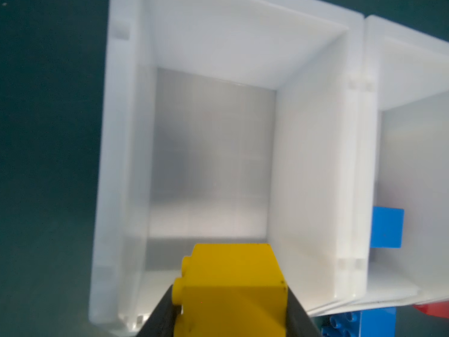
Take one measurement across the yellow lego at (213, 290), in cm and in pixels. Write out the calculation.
Actual span ≈ 4.2 cm
Edges: (172, 290), (287, 290)
Span in the image = 287 − 172 = 115 px
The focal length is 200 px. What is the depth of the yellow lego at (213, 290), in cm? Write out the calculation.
Depth = focal length × actual span ÷ span in the image = 200 × 4.2 ÷ 115 = 7.3 cm
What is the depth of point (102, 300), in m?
0.078
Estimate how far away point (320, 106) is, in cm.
11.9
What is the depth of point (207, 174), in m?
0.164
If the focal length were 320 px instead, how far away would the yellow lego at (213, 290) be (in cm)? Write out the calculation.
Depth = focal length × actual span ÷ span in the image = 320 × 4.2 ÷ 115 = 11.7 cm
